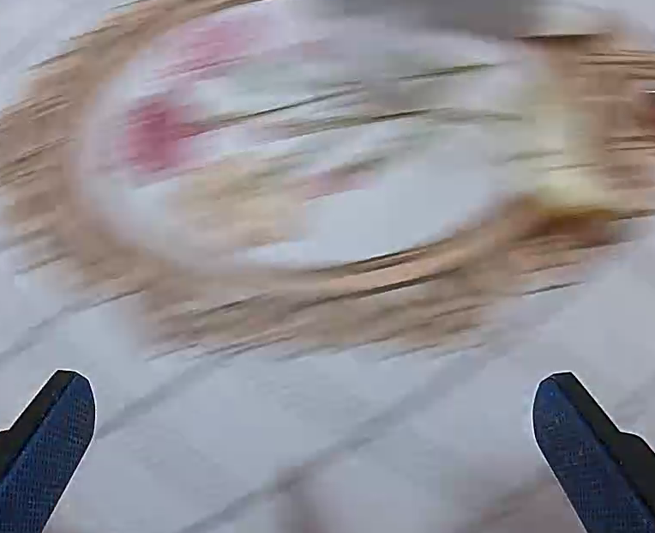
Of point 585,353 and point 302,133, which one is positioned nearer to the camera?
point 585,353

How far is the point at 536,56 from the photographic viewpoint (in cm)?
21.3

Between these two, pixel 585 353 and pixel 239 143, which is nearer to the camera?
pixel 585 353

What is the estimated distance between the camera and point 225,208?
0.22 metres

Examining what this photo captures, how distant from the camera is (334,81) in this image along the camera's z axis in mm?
223

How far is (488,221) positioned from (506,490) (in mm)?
104

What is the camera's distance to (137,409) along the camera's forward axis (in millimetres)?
203

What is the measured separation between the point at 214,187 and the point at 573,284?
15.2cm

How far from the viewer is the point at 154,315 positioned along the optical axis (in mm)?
211

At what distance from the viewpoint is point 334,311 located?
0.661 ft

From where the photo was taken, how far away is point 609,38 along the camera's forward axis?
0.21 m

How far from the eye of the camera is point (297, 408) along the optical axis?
0.20m

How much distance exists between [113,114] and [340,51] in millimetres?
114

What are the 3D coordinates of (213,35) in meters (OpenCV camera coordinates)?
(-0.056, -0.113, 0.239)

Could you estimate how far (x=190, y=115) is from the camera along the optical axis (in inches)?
9.04

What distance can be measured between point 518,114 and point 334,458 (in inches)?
6.19

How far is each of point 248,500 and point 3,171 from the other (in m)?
0.20

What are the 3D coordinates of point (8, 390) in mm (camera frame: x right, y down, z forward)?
(-149, 61, 213)

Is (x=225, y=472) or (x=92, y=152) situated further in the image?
(x=92, y=152)

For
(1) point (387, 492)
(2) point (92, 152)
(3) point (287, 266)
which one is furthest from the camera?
(2) point (92, 152)

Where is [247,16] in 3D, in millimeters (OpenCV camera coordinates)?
(-39, -122, 238)

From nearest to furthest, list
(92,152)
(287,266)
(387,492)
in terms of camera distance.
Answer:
(387,492) < (287,266) < (92,152)

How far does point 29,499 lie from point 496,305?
16.7cm
